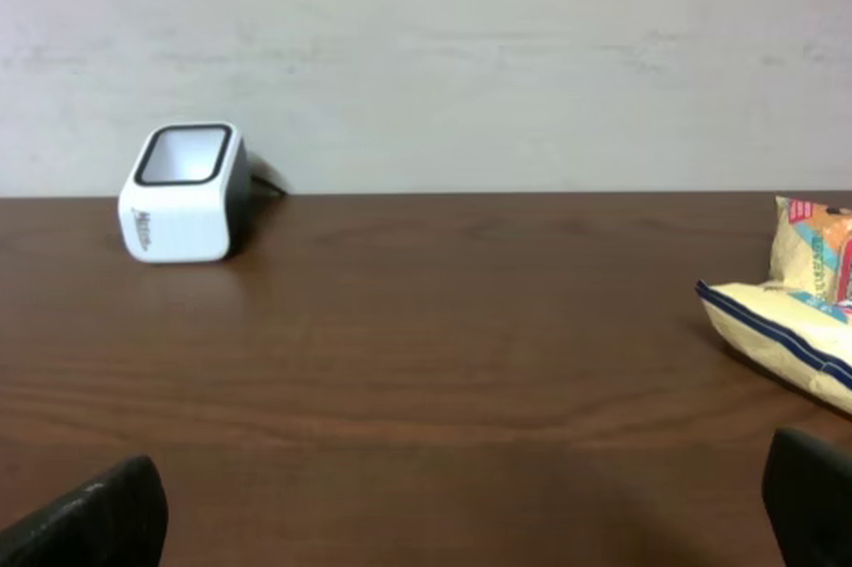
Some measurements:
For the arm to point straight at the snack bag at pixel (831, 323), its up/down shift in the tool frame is 0.084 m down.
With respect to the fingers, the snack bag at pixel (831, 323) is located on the right.
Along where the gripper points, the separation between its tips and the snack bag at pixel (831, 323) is 0.215 m.
